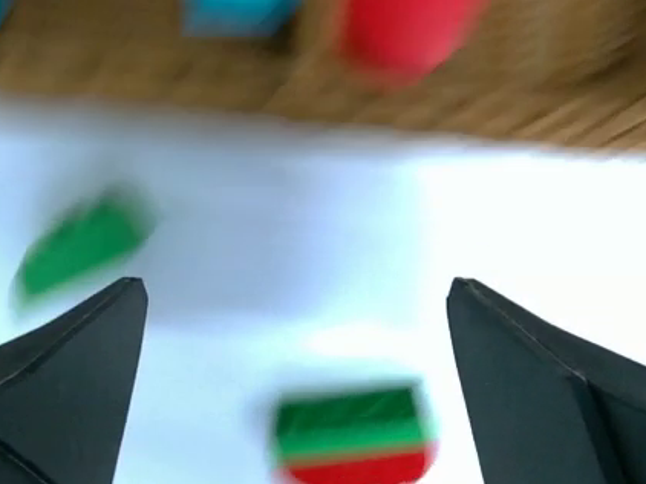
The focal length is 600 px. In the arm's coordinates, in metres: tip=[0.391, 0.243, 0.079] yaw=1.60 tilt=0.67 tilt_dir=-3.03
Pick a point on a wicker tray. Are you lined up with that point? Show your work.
Wicker tray: pixel (613, 42)
Spot straight below the gripper: (312, 215)
Offset right in the picture ≈ 0.106 m
Offset up in the picture ≈ 0.066 m
Picture right, in the arm's axes = (cos(yaw), sin(yaw)) = (cos(1.60), sin(1.60)) = (-0.029, 1.000)
Picture up, in the arm's axes = (-sin(yaw), cos(yaw)) = (-1.000, -0.029)
Move = offset right * picture right + offset up * picture up = 0.106 * (-0.029, 1.000) + 0.066 * (-1.000, -0.029) = (-0.069, 0.104) m
Goal = tip + move = (0.391, 0.243) + (-0.069, 0.104) = (0.322, 0.347) m
Length of the move = sqrt((-0.069)^2 + 0.104^2) = 0.125 m
Lined up (within 0.02 m)? 0.125 >= 0.02, so no
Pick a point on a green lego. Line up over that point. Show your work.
Green lego: pixel (100, 233)
Spot straight below the gripper: (312, 215)
Offset right in the picture ≈ -0.075 m
Offset up in the picture ≈ -0.002 m
Picture right, in the arm's axes = (cos(yaw), sin(yaw)) = (cos(1.60), sin(1.60)) = (-0.029, 1.000)
Picture up, in the arm's axes = (-sin(yaw), cos(yaw)) = (-1.000, -0.029)
Move = offset right * picture right + offset up * picture up = -0.075 * (-0.029, 1.000) + (-0.002) * (-1.000, -0.029) = (0.004, -0.075) m
Goal = tip + move = (0.391, 0.243) + (0.004, -0.075) = (0.395, 0.168) m
Length of the move = sqrt(0.004^2 + (-0.075)^2) = 0.075 m
Already lined up (within 0.02 m)? 0.075 >= 0.02, so no
